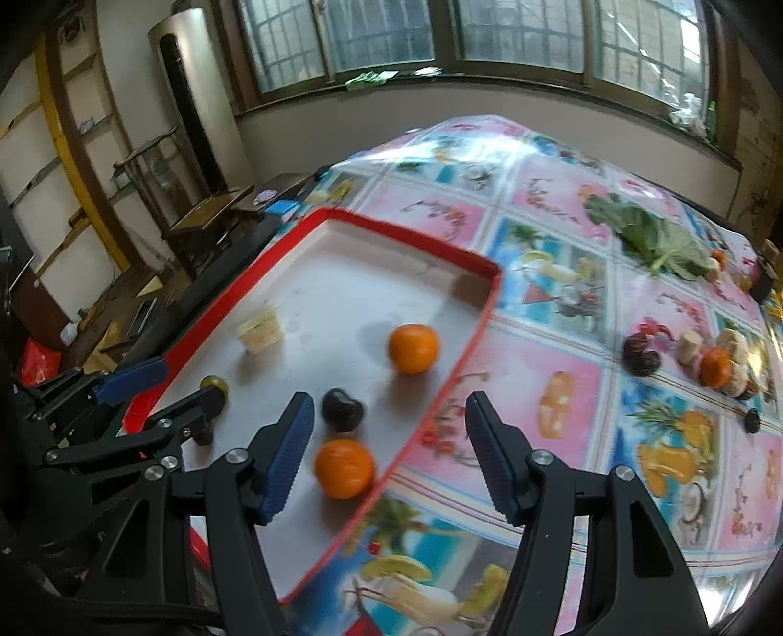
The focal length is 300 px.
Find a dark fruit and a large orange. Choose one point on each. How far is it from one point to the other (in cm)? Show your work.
Dark fruit: at (341, 411), depth ≈ 17.0 cm
Large orange: at (414, 345), depth ≈ 18.3 cm
Gap in the image plane ≈ 5.8 cm
Depth gap = 18.3 − 17.0 = 1.3 cm
Straight-line distance = √(gap in the image plane² + depth gap²) = √(5.8² + 1.3²) = 5.9 cm
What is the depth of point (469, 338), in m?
0.214
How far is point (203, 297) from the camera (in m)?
0.296
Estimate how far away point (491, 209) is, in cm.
29.7
